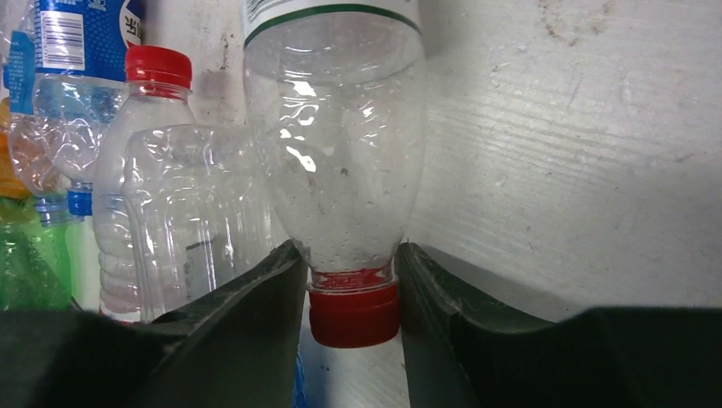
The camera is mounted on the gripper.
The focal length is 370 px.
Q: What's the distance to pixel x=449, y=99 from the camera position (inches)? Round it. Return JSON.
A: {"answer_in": 6}
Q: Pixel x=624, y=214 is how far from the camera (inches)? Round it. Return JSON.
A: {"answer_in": 4}
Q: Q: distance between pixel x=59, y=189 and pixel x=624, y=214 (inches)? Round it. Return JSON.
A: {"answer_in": 14}
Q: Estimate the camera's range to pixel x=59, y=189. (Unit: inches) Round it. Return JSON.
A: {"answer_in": 11}
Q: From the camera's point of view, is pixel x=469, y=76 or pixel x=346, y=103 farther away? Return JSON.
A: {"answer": "pixel x=469, y=76"}
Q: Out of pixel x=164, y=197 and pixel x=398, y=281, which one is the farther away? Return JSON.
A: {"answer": "pixel x=164, y=197"}
